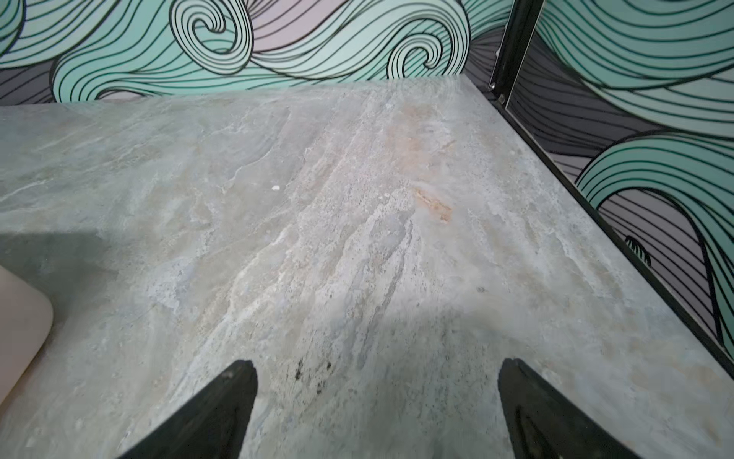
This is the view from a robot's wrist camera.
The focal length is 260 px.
I want to know how far the spot at (315, 436) is from the camera. Answer in cm. Tell me briefly.
=> It's roughly 14.3 cm from the lens.
what is distance of the spot at (294, 28) to the camera
Answer in cm. Tell me briefly.
=> Its depth is about 40.7 cm.
is the spot at (305, 165) more distant from the lens than the spot at (582, 241)
=> yep
how far between the spot at (476, 374) and the spot at (348, 75)
Answer in cm. Tell me briefly.
=> It comes to 46.1 cm.
I'd like to know the distance between the spot at (305, 165) and the spot at (454, 158). Answer in cm. Tell me briefly.
=> Estimated: 17.5 cm.
Between the spot at (315, 436) and the spot at (294, 28), how far is it in cm? Tell me briefly.
=> Best guess: 48.9 cm.
i need the depth for the spot at (348, 75)
Answer in cm. Tell me briefly.
=> Looks like 45.8 cm.
Would you say the spot at (476, 374) is behind the spot at (454, 158), depth-wise, from the camera's view?
=> nope
